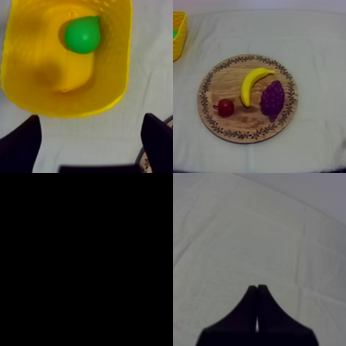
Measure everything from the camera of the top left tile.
the pear near (x=82, y=34) width estimate = 6 centimetres.
3D dist the pear near (x=82, y=34) to the yellow basket near (x=22, y=69) = 12 centimetres.
